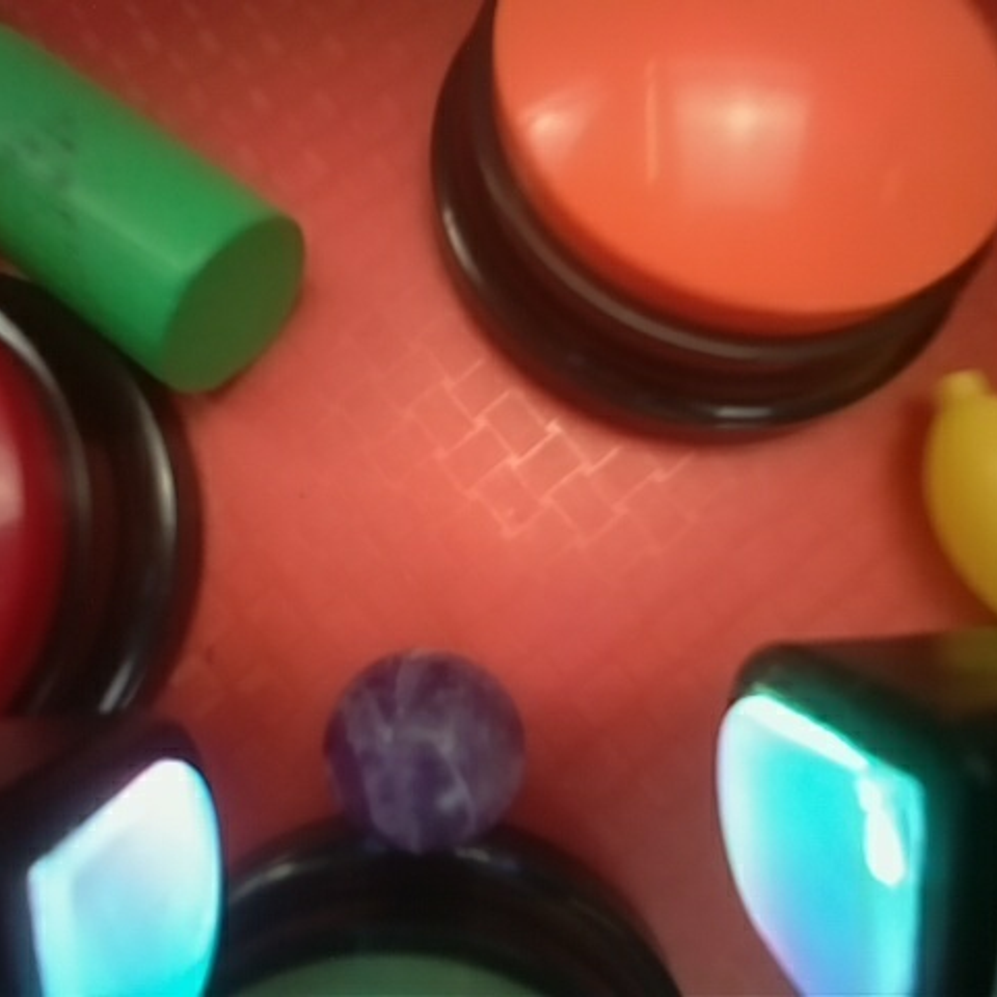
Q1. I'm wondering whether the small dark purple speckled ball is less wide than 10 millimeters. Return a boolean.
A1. False

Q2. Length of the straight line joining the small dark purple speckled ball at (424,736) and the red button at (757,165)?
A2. Around 79 millimeters.

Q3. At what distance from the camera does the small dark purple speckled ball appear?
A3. Approximately 83 millimeters.

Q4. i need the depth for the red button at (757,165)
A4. Somewhere near 80 millimeters.

